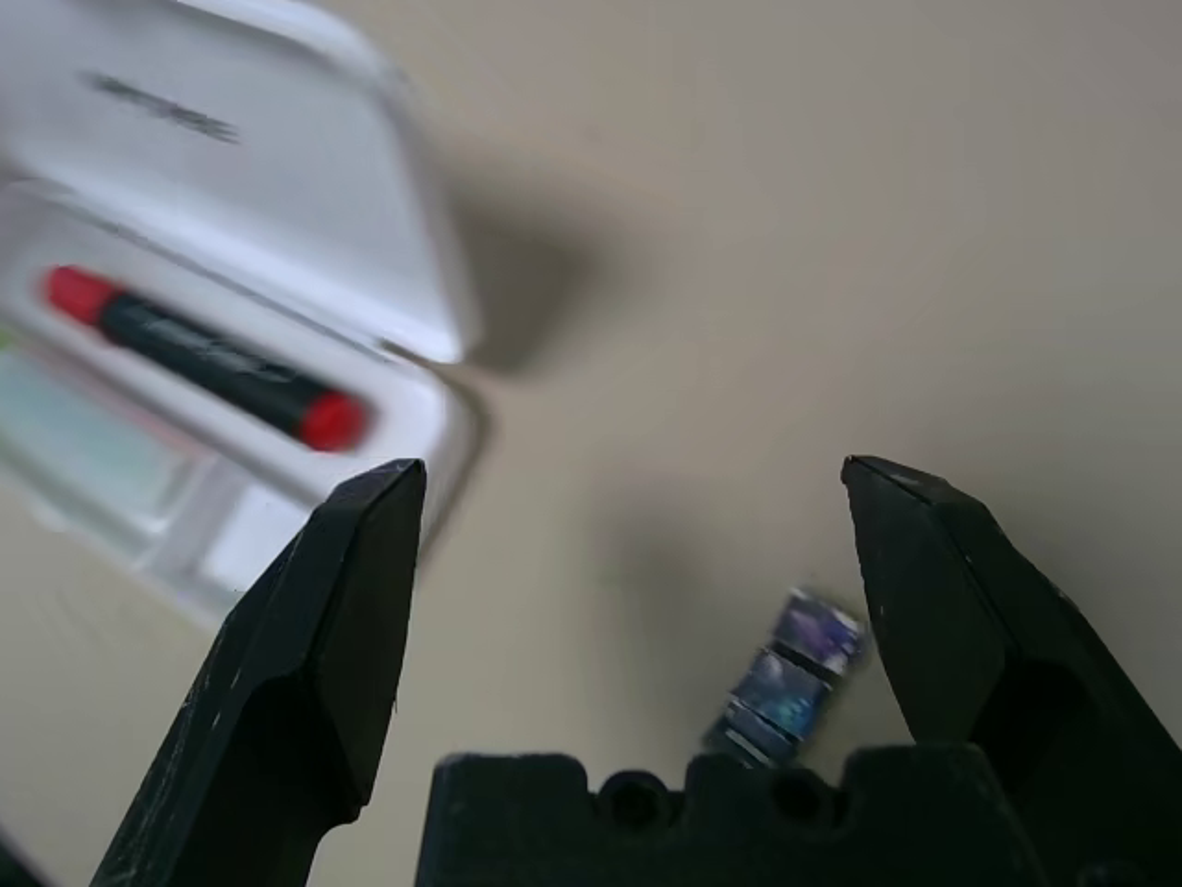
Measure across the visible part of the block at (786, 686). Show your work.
Physical span ≈ 1.8 cm
Edges: (751, 664), (825, 710)
Apparent span = √((825 - 751)² + (710 - 664)²) = 87 px
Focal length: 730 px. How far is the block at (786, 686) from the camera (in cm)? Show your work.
Distance from the camera = focal length · physical span / apparent span = 730 · 1.8 / 87 = 15.1 cm
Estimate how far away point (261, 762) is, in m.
0.07
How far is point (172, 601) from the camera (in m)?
0.21
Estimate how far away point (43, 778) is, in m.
0.20
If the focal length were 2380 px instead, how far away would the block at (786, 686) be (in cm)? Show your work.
Distance from the camera = focal length · physical span / apparent span = 2380 · 1.8 / 87 = 49.2 cm
